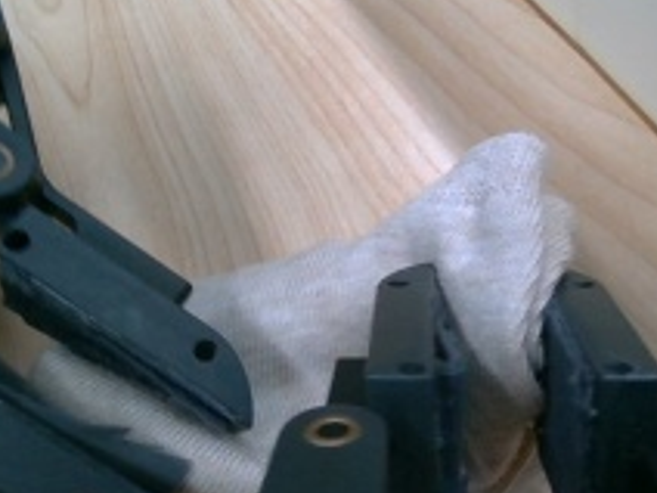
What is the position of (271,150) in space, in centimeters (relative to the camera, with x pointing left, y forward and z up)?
(1.3, 17.2, 2.4)

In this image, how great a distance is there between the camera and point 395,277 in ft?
0.292

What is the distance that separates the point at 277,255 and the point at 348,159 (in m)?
0.030

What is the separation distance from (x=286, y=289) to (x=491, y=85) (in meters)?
0.093

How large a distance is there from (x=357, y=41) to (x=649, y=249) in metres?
0.098

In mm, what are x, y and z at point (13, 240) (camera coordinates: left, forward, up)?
(42, 98, 1)

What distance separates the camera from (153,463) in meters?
0.102

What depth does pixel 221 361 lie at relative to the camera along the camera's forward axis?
97 mm

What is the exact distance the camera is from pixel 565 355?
0.236ft

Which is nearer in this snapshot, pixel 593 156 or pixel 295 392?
pixel 295 392

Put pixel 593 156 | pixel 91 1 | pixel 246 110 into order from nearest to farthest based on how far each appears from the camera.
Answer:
1. pixel 593 156
2. pixel 246 110
3. pixel 91 1

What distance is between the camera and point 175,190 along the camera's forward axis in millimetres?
172

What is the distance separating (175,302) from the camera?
0.339 feet

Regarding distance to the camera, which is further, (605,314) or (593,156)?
(593,156)

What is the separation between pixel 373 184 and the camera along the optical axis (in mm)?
158

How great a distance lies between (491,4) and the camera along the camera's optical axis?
0.183 m

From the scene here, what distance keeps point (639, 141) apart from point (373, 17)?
8.3 cm

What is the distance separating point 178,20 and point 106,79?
0.028 meters

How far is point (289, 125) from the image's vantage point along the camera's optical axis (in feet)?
0.575

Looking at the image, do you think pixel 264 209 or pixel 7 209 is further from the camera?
pixel 264 209

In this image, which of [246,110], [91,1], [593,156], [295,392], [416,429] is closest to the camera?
[416,429]

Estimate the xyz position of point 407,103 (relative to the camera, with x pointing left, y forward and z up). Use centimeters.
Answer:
(-2.0, 17.0, 3.6)

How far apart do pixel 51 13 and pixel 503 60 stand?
14.5 centimetres
